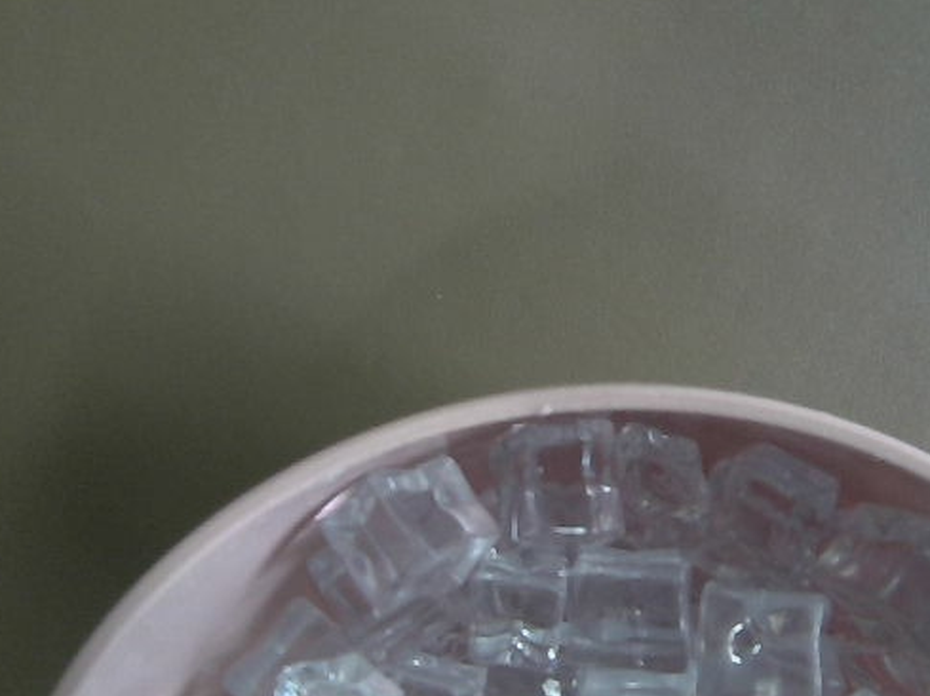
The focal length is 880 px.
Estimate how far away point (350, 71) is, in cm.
21.5
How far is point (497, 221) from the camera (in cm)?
22.0
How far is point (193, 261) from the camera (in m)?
0.221
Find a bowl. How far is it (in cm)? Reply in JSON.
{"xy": [137, 691], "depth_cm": 15.4}
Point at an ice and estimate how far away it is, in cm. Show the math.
Position in the image: (628, 598)
Edge pixels: (567, 608), (687, 612)
Size in the image = sqrt((687 - 567)^2 + (612 - 608)^2) = 120 px
True size: about 2.4 cm
Distance = focal length * true size / size in the image = 880 * 2.4 / 120 = 17.6 cm
